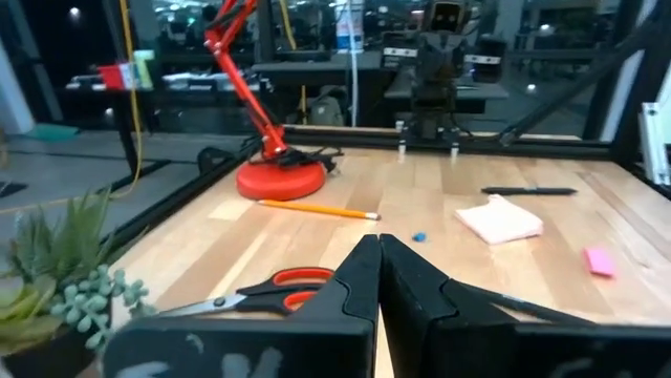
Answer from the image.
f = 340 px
- When you look at this photo, can you tell me which of the two, the surface at (142, 60) or the surface at (403, 99), is positioned farther away from the camera that took it?
- the surface at (142, 60)
- How far away does the surface at (82, 235) sit from the point where this was shot?
- 25.8 cm
- What depth would a depth sensor at the camera report for the surface at (188, 277)?
- 36.3 cm
- Is the surface at (339, 300) out past 5 cm from the camera?
- yes
